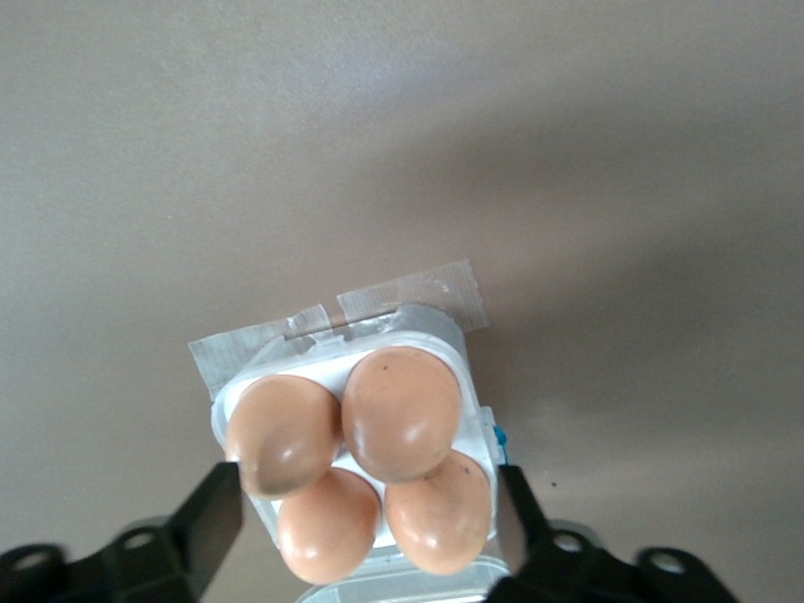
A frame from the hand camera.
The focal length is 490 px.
[request] Which vertical way does the arm shift, in its camera's picture, to aim straight at the brown egg near (283, 434)?
[reply] up
